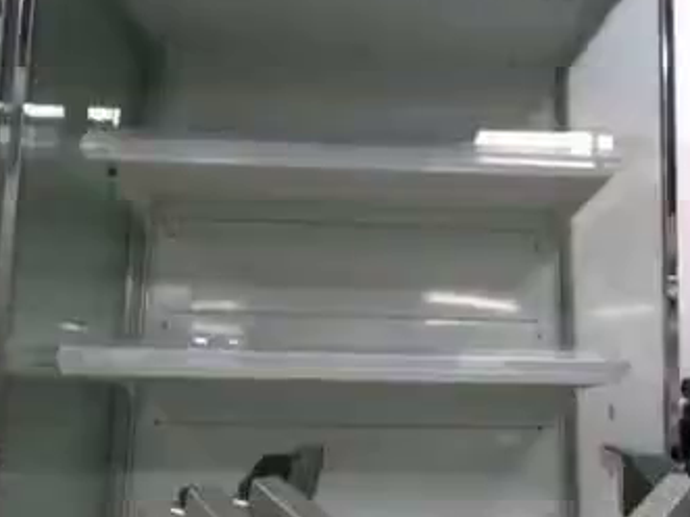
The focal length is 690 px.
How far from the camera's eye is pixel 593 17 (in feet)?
4.300

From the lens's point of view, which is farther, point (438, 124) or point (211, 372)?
point (438, 124)

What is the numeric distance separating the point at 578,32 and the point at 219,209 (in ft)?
2.720

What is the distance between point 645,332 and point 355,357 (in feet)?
1.491

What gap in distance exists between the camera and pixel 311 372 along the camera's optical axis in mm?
1074

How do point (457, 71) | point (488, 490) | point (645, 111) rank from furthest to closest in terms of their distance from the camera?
point (457, 71), point (488, 490), point (645, 111)

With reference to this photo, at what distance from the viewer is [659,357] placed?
3.161ft

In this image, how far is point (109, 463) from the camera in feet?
4.508

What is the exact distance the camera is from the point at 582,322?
141.2 cm

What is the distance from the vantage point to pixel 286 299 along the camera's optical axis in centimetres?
146.9

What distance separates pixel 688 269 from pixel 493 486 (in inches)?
30.42

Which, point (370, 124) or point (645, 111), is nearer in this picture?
point (645, 111)

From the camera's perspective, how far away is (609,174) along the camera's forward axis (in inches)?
44.01

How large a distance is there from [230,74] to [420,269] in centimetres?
60.1

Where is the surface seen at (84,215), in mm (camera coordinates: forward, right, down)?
(1238, -440, -71)

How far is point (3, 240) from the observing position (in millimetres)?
993

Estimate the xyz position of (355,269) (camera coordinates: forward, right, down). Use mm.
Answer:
(1476, 27, 26)

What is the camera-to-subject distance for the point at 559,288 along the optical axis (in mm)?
1459

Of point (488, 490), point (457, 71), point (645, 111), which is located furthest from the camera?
point (457, 71)

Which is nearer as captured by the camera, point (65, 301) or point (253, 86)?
point (65, 301)

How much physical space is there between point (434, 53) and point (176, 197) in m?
0.634

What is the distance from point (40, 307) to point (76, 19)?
0.482 metres

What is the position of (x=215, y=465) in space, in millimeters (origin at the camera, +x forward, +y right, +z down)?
(1402, -256, 419)
